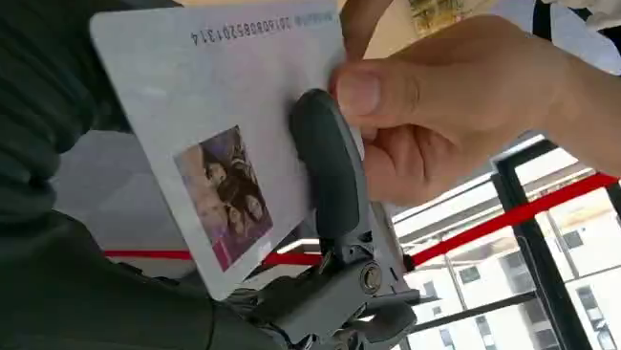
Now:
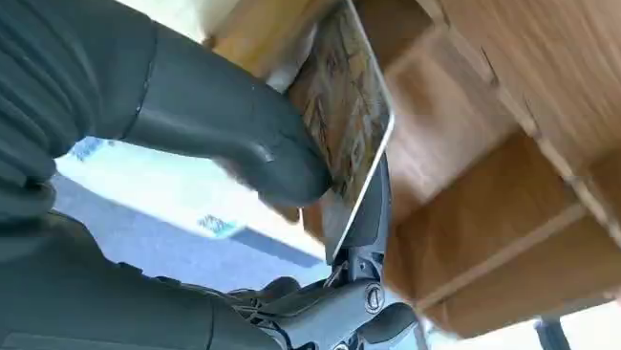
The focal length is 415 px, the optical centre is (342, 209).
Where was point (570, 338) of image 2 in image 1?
[524, 182]
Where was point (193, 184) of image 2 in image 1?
out of view
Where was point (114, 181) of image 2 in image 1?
out of view
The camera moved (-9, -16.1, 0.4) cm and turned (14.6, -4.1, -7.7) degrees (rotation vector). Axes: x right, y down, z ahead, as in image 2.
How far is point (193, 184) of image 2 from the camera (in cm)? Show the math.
Same point in image 1: out of view, so can't triangulate
Depth ≈ 24.7 cm
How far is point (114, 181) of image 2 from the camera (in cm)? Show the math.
Same point in image 1: out of view, so can't triangulate
Depth ≈ 23.3 cm
